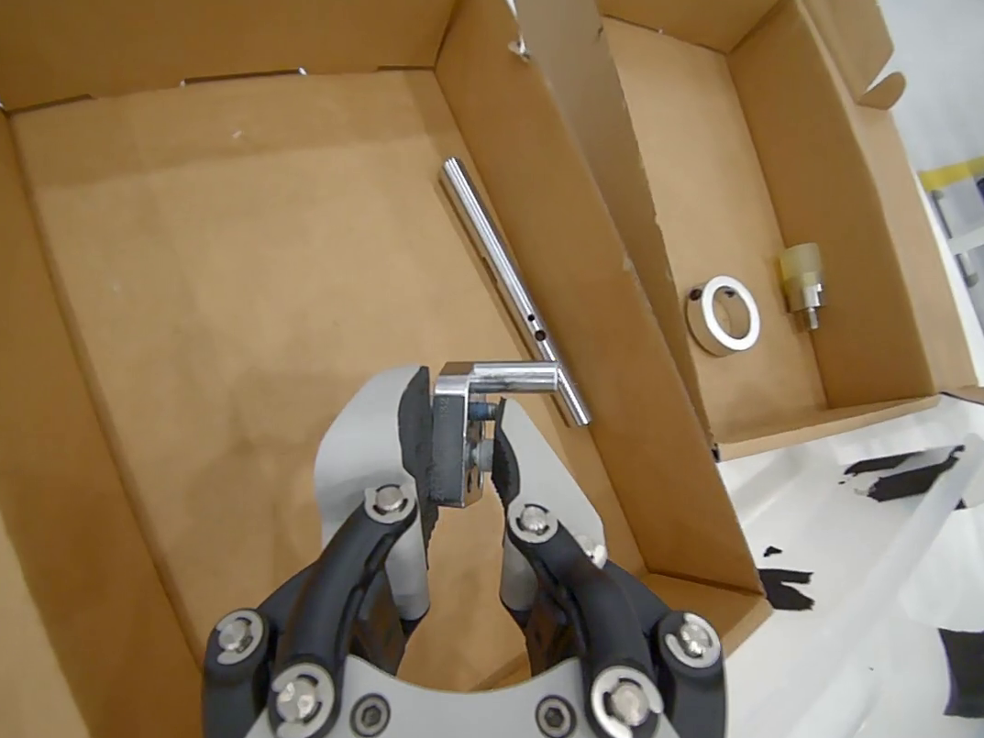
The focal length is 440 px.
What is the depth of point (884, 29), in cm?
33.8
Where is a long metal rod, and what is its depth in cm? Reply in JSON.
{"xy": [463, 198], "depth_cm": 22.2}
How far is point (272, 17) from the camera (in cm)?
17.6
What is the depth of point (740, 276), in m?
0.30
